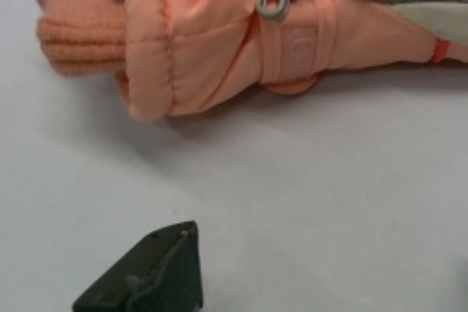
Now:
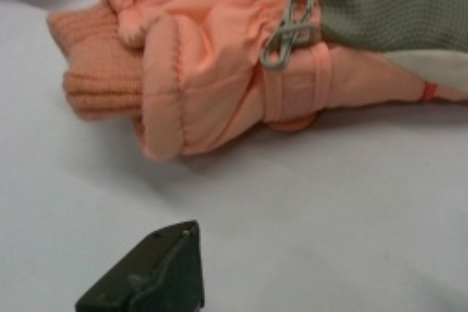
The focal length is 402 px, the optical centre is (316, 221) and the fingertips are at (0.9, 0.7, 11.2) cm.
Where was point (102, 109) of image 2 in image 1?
[81, 62]
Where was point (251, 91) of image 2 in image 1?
[247, 44]
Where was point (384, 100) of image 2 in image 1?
[390, 61]
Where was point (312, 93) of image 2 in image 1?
[314, 49]
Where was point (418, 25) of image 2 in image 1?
out of view
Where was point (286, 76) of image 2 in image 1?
[286, 28]
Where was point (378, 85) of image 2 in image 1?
[386, 42]
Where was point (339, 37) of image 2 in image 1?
out of view
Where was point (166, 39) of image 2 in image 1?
out of view
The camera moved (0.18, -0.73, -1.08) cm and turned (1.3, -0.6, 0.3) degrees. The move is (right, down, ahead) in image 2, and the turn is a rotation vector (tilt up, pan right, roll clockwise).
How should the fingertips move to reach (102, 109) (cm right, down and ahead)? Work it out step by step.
In image 1: (81, 62)
Lens distortion: small
Corrected for the turn = (81, 62) rotated by (-1.3, 0.6, -0.3) degrees = (88, 75)
Shift in y = 75 - 109 = -34 px
Pixels from centre = 75 - 221 = -146 px
Depth = (focal length * move down - pixels from centre * move ahead) / shift = (402 * (-0.73) - (-146) * (-1.08)) / (-34) = (-293.46 - 157.68) / (-34) = -451.14 / (-34) = 13.3 cm
Right of the camera = (x - centre x) * depth / focal length = (102 - 316) * 13.3 / 402 = -7.1 cm
Down from the camera = (y - centre y) * depth / focal length = (109 - 221) * 13.3 / 402 = -3.7 cm
From the fingertips = (right, down, depth) - fingertips = (-7.1, -3.7, 13.3) - (0.9, 0.7, 11.2) = (-8.0, -4.4, 2.1) cm
Between the fingers? no
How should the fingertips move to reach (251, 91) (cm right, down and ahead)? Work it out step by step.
In image 1: (247, 44)
Lens distortion: small
Corrected for the turn = (247, 44) rotated by (-1.3, 0.6, -0.3) degrees = (251, 55)
Shift in y = 55 - 91 = -36 px
Pixels from centre = 55 - 221 = -166 px
Depth = (focal length * move down - pixels from centre * move ahead) / shift = (402 * (-0.73) - (-166) * (-1.08)) / (-36) = (-293.46 - 179.28) / (-36) = -472.74 / (-36) = 13.1 cm
Right of the camera = (x - centre x) * depth / focal length = (251 - 316) * 13.1 / 402 = -2.1 cm
Down from the camera = (y - centre y) * depth / focal length = (91 - 221) * 13.1 / 402 = -4.2 cm
From the fingertips = (right, down, depth) - fingertips = (-2.1, -4.2, 13.1) - (0.9, 0.7, 11.2) = (-3.0, -4.9, 1.9) cm
Between the fingers? no
